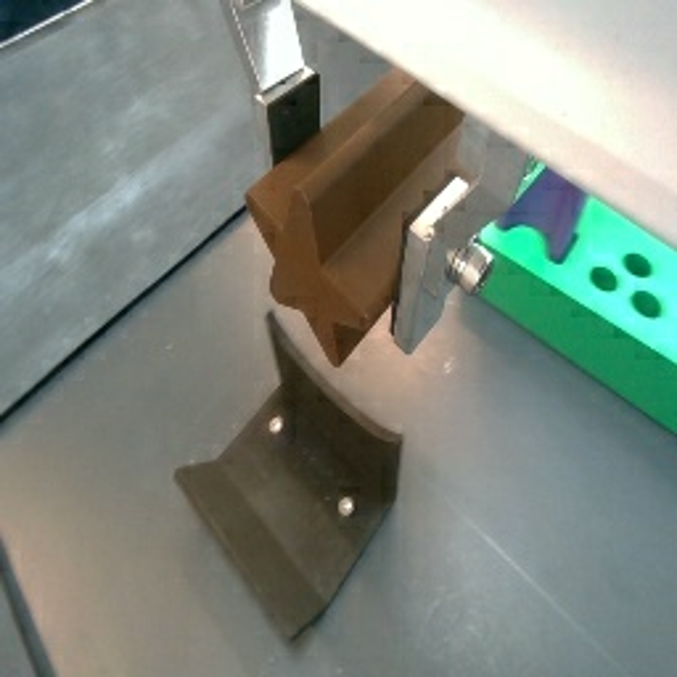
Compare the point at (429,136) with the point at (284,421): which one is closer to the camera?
The point at (429,136)
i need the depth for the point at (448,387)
Around 349 millimetres
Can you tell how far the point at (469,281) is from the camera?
Around 101 millimetres
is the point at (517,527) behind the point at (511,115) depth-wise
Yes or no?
Yes
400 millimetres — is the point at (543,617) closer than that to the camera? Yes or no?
Yes
